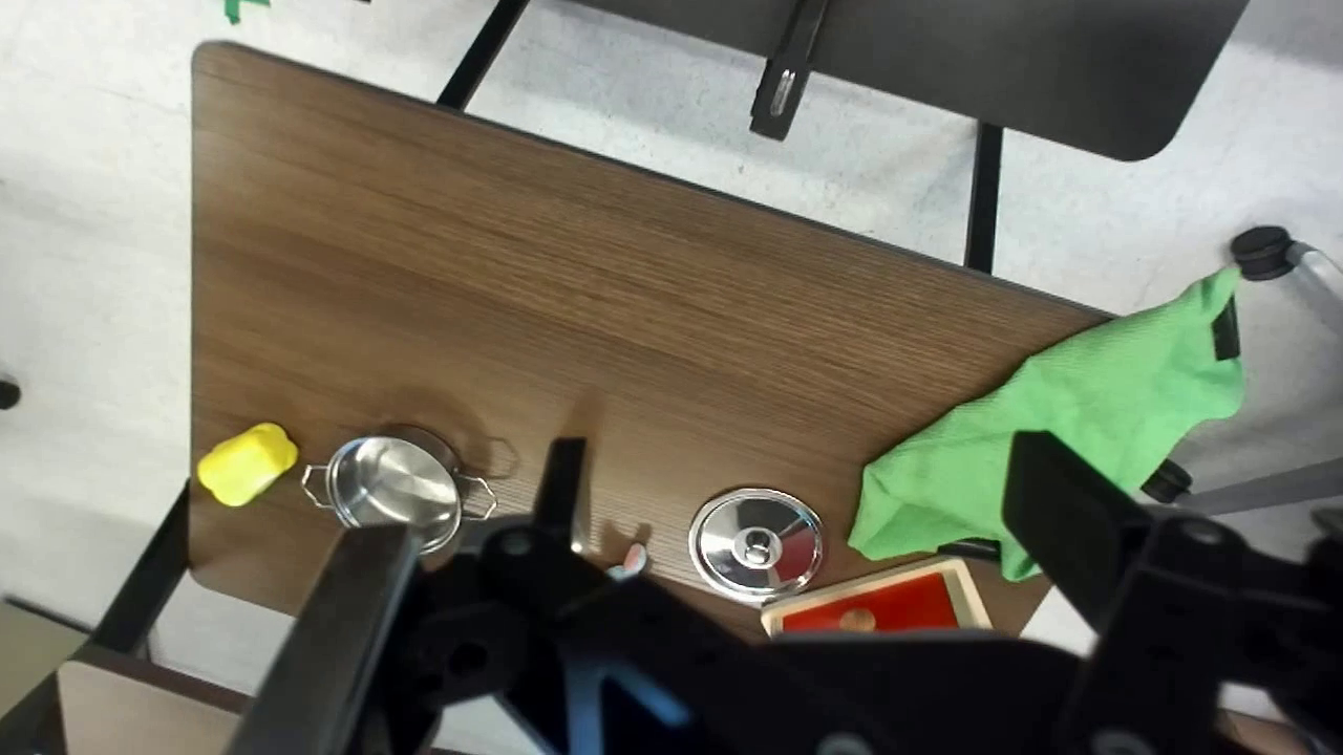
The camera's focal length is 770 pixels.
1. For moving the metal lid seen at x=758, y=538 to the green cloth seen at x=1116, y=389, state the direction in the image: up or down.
Up
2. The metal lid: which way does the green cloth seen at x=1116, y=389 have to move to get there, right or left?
Left
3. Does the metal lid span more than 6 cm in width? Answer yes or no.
Yes
